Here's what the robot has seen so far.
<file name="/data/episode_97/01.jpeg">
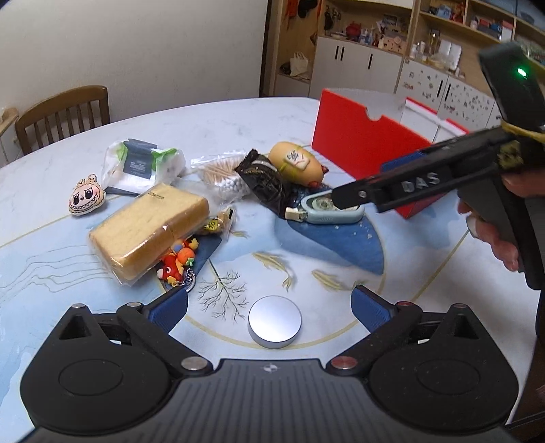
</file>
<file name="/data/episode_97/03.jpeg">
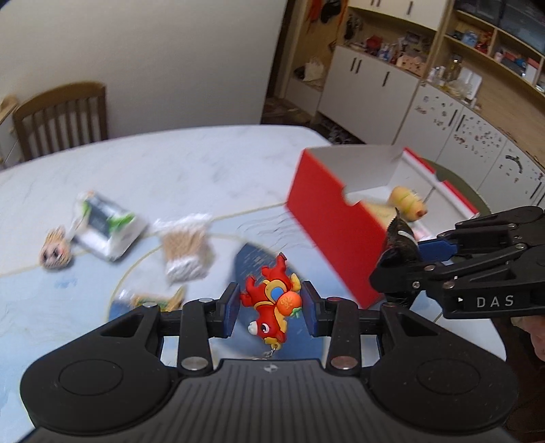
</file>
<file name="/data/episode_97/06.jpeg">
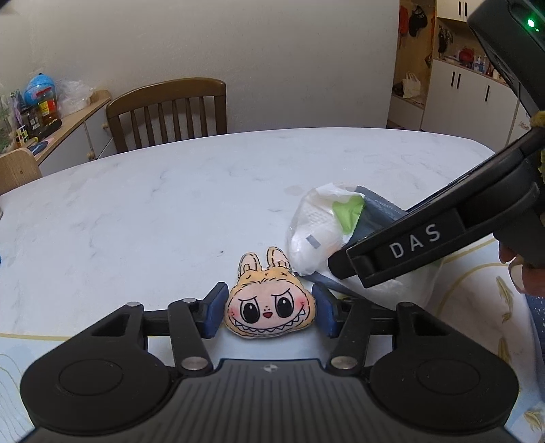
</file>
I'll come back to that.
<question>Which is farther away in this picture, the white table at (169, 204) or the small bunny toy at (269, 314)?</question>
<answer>The white table.</answer>
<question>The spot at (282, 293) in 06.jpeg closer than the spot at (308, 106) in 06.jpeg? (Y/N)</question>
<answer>Y.</answer>
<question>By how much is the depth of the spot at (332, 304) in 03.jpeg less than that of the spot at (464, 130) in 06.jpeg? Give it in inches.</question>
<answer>59.0 inches.</answer>
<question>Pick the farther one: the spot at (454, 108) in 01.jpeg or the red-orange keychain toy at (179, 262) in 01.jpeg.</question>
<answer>The spot at (454, 108) in 01.jpeg.</answer>
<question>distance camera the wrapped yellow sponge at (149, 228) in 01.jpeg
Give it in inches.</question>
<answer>7.7 inches.</answer>
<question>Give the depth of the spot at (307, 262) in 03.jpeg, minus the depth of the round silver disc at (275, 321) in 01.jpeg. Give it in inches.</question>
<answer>6.3 inches.</answer>
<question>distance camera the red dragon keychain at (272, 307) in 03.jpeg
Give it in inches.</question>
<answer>5.5 inches.</answer>
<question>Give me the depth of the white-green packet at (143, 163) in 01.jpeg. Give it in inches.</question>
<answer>10.7 inches.</answer>
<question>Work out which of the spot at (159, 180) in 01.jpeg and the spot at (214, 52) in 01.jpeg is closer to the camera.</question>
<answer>The spot at (159, 180) in 01.jpeg.</answer>
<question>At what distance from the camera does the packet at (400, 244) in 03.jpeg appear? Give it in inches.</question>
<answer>5.9 inches.</answer>
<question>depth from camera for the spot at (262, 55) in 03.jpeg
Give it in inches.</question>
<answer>42.7 inches.</answer>
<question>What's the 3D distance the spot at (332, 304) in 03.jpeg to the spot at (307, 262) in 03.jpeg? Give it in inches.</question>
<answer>9.3 inches.</answer>
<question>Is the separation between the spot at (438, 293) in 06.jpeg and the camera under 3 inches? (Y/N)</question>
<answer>N.</answer>
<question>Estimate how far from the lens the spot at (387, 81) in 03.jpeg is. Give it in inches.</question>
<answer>67.2 inches.</answer>
